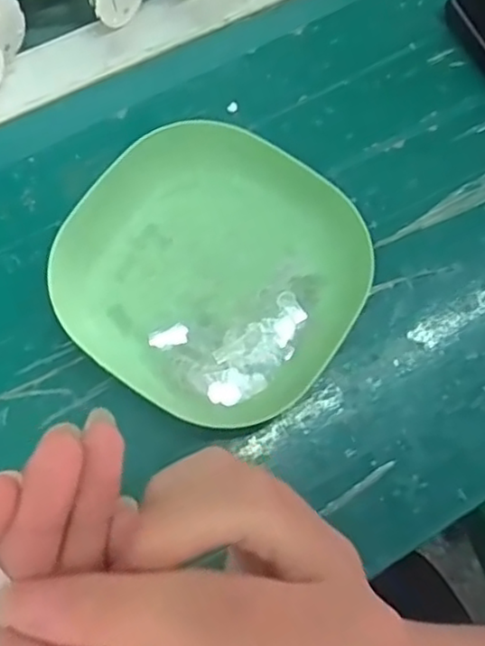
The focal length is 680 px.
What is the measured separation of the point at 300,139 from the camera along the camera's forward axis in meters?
0.39

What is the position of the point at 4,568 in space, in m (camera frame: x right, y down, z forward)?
(-0.058, 0.060, 0.169)

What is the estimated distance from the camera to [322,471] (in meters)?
0.34

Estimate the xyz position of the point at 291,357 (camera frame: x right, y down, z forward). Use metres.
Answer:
(0.024, 0.017, 0.345)

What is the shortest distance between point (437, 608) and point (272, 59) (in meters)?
0.52

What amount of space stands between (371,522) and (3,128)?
287mm

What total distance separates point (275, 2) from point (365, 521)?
30.9 centimetres

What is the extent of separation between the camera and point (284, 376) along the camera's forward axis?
34.2 cm

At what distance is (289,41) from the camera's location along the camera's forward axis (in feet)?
1.34

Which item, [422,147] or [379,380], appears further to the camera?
[422,147]

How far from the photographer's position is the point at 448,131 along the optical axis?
405 millimetres

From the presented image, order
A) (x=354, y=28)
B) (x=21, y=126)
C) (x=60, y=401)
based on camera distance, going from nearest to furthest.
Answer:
(x=60, y=401) < (x=21, y=126) < (x=354, y=28)

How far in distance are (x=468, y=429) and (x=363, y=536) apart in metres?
0.08

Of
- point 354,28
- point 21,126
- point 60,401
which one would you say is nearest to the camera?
point 60,401

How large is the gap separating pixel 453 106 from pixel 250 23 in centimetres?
13.5

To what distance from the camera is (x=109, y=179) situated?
13.71 inches

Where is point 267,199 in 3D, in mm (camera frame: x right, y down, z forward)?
(13, -66, 361)

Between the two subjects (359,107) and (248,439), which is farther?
(359,107)

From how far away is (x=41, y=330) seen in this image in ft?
1.12

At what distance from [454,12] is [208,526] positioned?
378mm

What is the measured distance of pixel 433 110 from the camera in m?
0.40

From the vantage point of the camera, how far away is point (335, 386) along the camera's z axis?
13.78 inches
